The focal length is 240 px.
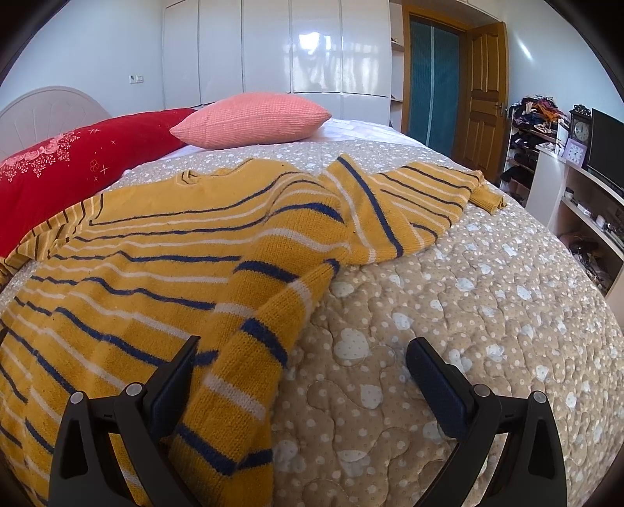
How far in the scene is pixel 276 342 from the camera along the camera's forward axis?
0.077m

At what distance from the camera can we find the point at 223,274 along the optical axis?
0.146 metres

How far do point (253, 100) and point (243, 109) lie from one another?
0.044 metres

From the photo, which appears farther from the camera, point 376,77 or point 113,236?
point 376,77

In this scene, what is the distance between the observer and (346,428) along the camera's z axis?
0.080 metres

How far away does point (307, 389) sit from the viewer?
3.76 inches

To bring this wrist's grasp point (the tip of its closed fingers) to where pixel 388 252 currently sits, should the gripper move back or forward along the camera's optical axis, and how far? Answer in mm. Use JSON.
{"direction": "forward", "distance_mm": 29}

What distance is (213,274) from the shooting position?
14.5cm

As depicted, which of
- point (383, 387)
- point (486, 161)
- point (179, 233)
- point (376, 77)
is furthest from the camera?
point (486, 161)

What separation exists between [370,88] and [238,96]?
1659 mm

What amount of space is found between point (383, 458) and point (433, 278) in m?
0.116

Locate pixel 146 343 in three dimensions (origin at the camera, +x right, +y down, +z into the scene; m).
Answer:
(-0.082, 0.039, 0.097)

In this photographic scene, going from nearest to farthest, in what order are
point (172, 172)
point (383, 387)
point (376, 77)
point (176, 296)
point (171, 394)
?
1. point (171, 394)
2. point (383, 387)
3. point (176, 296)
4. point (172, 172)
5. point (376, 77)

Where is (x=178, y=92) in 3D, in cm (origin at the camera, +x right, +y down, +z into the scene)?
(-123.9, -166.1, 157.6)

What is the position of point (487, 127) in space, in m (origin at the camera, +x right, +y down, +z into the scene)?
(1.890, -1.470, 1.671)

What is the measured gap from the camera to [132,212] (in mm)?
252

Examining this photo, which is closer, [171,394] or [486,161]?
[171,394]

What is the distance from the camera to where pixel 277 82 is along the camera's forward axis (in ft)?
5.182

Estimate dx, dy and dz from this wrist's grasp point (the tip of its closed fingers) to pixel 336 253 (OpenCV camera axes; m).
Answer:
(0.012, -0.043, -0.017)

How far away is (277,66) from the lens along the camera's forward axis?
1483 mm

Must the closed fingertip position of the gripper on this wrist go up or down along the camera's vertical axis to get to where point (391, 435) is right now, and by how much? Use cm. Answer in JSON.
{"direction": "down", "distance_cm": 3.2}

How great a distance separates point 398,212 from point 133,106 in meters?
2.266

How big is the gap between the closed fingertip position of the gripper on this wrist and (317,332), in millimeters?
12

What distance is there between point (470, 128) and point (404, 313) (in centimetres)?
310.6

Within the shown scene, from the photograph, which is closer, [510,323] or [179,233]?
[510,323]

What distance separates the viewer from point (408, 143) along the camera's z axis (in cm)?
61.0

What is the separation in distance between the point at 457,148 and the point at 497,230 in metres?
3.170
